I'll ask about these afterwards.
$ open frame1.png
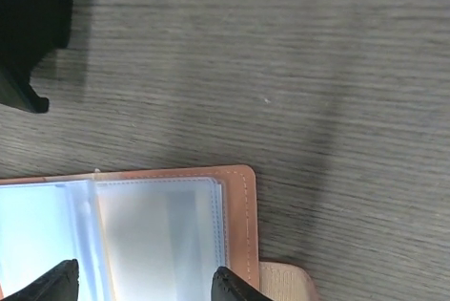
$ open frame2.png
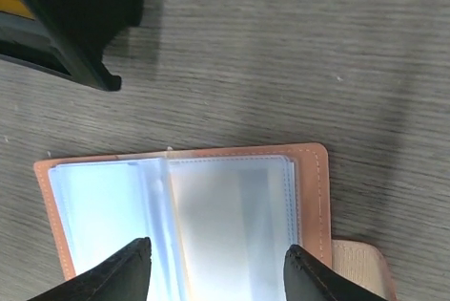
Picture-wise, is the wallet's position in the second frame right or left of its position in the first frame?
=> right
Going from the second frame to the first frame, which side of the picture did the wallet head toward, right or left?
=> left
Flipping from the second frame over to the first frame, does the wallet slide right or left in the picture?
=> left
